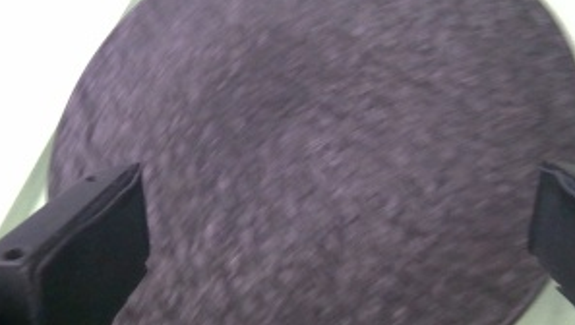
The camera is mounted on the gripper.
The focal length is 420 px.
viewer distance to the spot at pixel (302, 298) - 0.146 metres
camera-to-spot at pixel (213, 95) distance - 0.189 metres
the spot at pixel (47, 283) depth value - 0.062 metres
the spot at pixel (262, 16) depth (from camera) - 0.196 metres
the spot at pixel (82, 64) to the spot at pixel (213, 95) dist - 0.108 metres
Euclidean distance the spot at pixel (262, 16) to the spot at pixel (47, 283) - 0.161 metres
